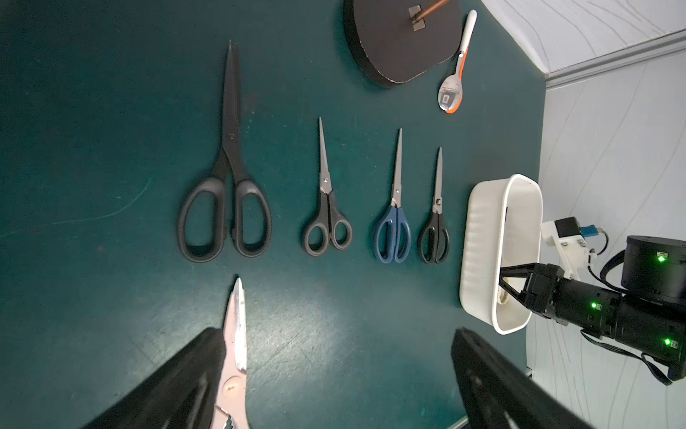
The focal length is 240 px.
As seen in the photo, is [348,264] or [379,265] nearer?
[348,264]

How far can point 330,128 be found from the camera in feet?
0.871

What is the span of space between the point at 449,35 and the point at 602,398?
77.7 cm

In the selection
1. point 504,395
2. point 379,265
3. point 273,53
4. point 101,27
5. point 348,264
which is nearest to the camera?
point 504,395

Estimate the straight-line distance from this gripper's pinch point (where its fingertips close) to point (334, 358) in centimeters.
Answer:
21.8

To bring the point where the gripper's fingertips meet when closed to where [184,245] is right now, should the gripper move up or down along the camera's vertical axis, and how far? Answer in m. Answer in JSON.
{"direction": "up", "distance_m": 0.023}

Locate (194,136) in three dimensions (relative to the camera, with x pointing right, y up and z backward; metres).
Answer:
(-0.117, 0.054, -0.195)

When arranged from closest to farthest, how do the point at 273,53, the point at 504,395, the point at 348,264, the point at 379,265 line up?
the point at 504,395
the point at 273,53
the point at 348,264
the point at 379,265

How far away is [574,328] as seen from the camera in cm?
57.4

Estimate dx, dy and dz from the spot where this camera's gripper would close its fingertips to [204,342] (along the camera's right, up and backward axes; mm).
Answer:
(-48, 5, 10)

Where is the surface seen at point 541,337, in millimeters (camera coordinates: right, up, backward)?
(524, -317, -622)

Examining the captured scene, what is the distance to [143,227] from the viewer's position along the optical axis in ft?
0.587

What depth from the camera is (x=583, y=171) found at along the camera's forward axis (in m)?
0.581

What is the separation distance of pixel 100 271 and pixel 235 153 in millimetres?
121

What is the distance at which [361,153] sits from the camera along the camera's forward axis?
291 mm

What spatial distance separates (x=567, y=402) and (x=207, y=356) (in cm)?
86.2

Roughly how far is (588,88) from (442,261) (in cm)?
61.0

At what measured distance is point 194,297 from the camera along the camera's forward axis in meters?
0.199

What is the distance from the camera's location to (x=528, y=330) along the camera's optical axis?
64.2 centimetres

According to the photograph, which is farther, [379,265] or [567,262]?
[567,262]

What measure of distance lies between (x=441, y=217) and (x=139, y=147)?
1.213 ft

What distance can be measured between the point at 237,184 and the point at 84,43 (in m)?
0.126

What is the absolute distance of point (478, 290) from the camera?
0.387 m

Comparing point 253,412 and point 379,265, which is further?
point 379,265

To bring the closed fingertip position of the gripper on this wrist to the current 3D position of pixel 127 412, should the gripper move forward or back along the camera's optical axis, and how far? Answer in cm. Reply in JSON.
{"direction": "back", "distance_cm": 3.5}

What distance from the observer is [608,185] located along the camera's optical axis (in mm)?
547

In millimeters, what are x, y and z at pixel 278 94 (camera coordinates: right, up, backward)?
(-59, 102, -232)
